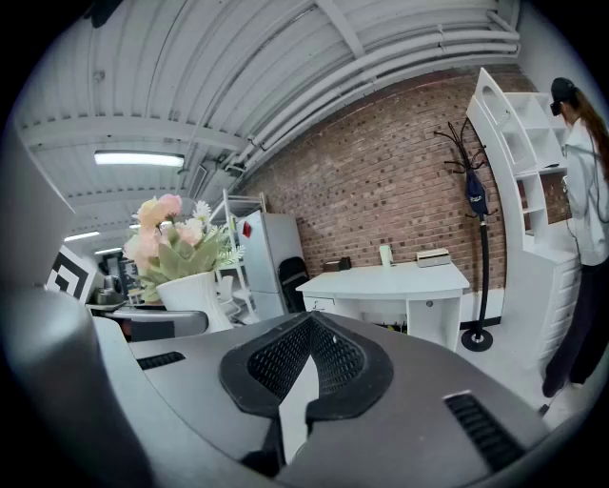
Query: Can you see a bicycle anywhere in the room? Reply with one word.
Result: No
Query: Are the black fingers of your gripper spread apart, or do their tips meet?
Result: Closed, with the tips meeting
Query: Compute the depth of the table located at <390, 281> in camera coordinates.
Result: 0.88 metres
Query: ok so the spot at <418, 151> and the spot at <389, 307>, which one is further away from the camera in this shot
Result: the spot at <389, 307>
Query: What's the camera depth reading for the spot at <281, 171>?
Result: 1.90 metres
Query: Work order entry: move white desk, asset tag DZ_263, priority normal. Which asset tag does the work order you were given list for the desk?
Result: DZ_263
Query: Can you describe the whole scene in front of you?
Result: I'm in a room with a brick wall and a white ceiling with exposed beams and pipes. There's a white desk against the wall, a white vase of pale flowers to the left, and a black coat stand to the right of the desk. At the far right, a person in a black cap and light top stands by white shelving.
